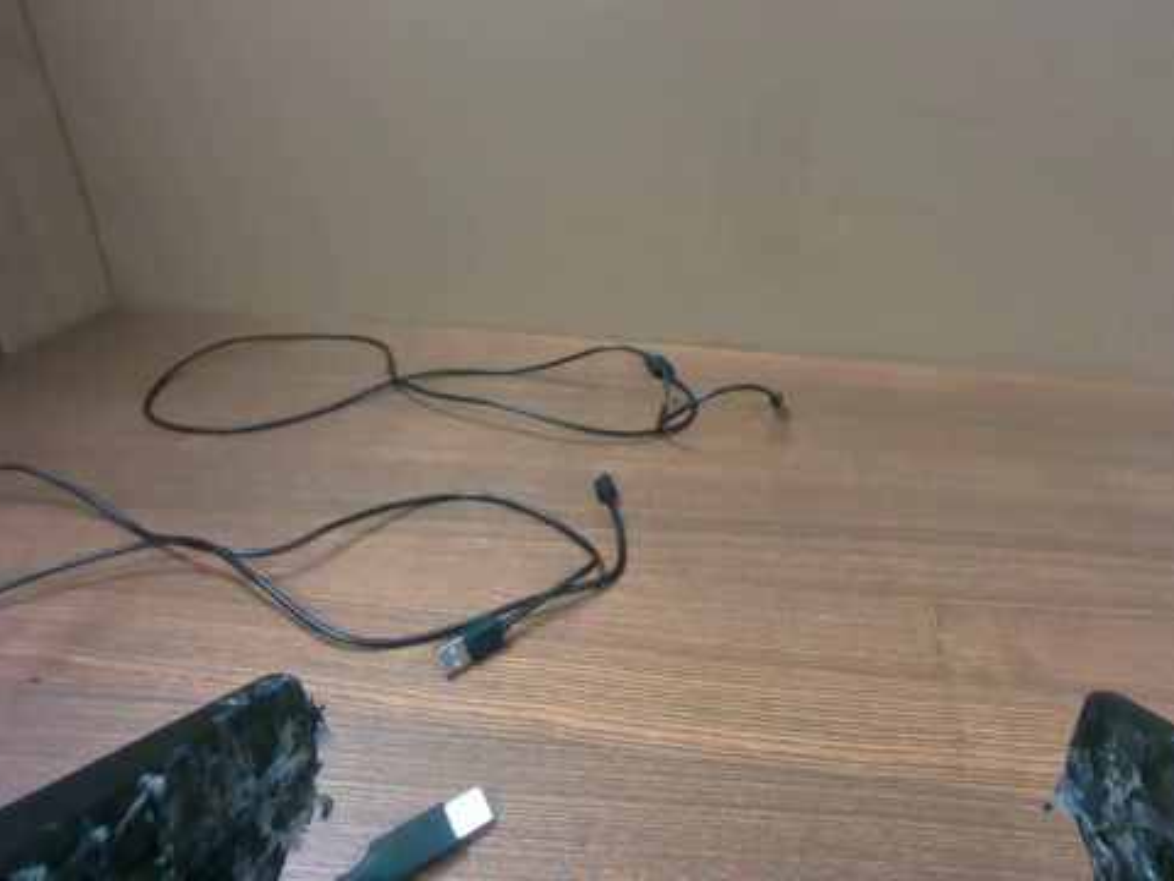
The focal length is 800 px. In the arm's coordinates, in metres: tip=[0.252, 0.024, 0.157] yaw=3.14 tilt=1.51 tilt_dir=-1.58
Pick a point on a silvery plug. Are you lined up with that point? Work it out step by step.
Silvery plug: pixel (463, 816)
Where the gripper would land, going straight down: below the picture
Offset right in the picture ≈ -0.074 m
Offset up in the picture ≈ 0.103 m
Picture right, in the arm's axes = (cos(yaw), sin(yaw)) = (cos(3.14), sin(3.14)) = (-1.000, 0.002)
Picture up, in the arm's axes = (-sin(yaw), cos(yaw)) = (-0.002, -1.000)
Move = offset right * picture right + offset up * picture up = -0.074 * (-1.000, 0.002) + 0.103 * (-0.002, -1.000) = (0.074, -0.103) m
Target = tip + move = (0.252, 0.024) + (0.074, -0.103) = (0.326, -0.079) m
Length of the move = sqrt(0.074^2 + (-0.103)^2) = 0.127 m
Lined up (within 0.02 m)? 0.127 >= 0.02, so no
